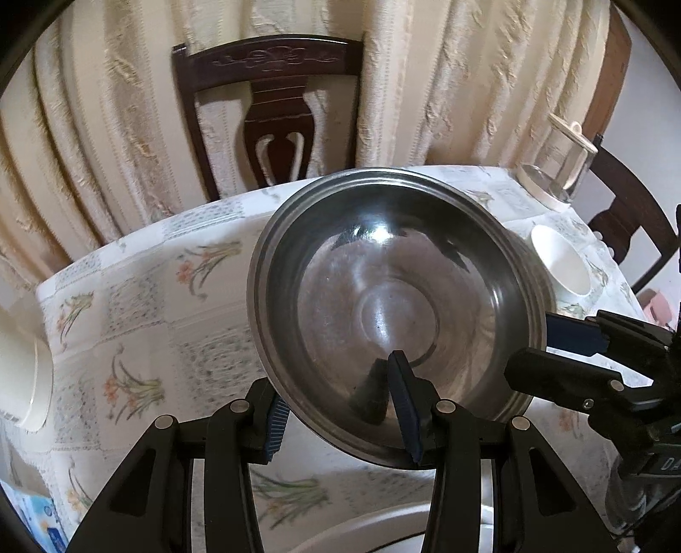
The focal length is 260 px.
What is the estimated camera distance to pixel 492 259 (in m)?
0.144

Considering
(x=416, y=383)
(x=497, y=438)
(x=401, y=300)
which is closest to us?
(x=497, y=438)

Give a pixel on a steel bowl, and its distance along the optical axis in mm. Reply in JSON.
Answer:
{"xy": [395, 306], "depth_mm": 151}

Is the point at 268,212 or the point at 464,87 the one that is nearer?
the point at 268,212

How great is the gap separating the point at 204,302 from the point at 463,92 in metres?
0.839

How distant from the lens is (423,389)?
0.290 feet

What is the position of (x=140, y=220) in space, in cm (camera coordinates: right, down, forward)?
(-43.7, -14.7, 43.1)

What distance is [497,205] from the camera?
370 mm

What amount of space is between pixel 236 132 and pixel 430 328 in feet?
1.913

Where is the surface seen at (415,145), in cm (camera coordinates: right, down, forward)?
(17.3, -33.5, 53.0)

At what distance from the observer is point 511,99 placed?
48.4 centimetres

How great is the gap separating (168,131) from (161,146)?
3.9cm

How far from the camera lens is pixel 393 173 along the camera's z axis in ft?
0.457

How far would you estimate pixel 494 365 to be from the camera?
0.406 feet

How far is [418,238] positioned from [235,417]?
5.48 inches

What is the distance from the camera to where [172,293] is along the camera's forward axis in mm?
224

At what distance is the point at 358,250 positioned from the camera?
14.8 cm

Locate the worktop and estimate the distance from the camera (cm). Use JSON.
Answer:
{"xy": [141, 297], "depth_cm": 21.6}

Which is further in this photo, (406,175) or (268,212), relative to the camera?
(268,212)
